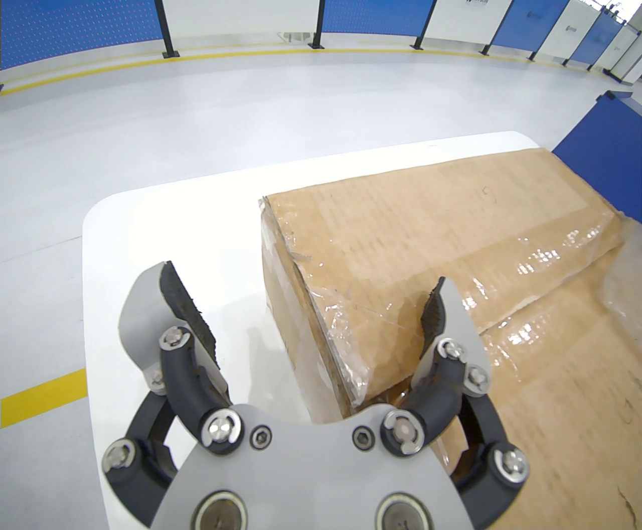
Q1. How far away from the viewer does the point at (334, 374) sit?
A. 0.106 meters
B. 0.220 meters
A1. A.

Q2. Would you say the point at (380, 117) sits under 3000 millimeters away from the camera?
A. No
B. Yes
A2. B.

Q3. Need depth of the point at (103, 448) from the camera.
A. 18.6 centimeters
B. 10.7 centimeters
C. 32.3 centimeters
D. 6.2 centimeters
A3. A.

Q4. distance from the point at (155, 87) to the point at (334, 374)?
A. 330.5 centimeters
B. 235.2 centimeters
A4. B.

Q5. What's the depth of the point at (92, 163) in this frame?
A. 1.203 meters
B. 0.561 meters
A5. A.

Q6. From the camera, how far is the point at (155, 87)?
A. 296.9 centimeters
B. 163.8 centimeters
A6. B.

